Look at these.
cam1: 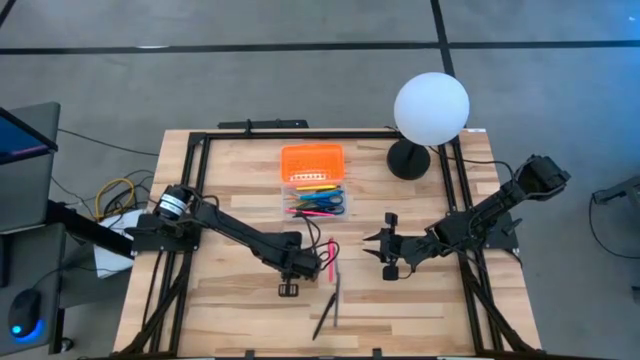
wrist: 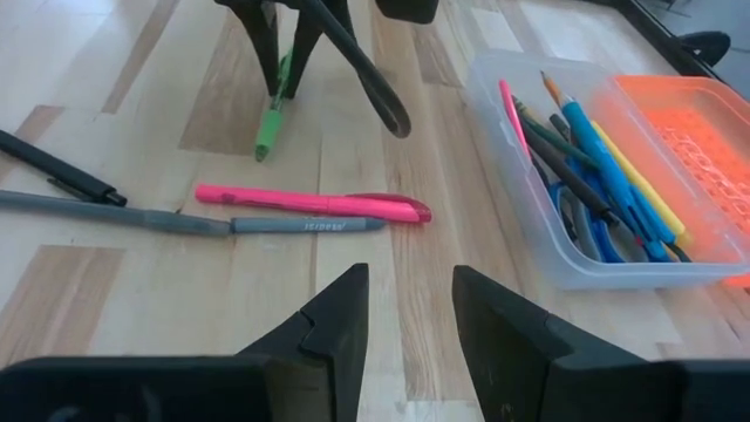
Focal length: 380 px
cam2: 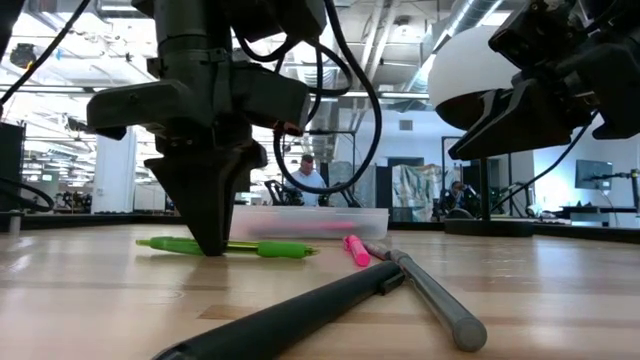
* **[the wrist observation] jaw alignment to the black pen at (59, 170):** left: 17.9 centimetres, up: 0.6 centimetres
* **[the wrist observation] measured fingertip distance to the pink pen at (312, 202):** 12.6 centimetres
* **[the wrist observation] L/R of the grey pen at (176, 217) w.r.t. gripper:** left
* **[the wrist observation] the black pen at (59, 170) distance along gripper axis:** 10.0 centimetres
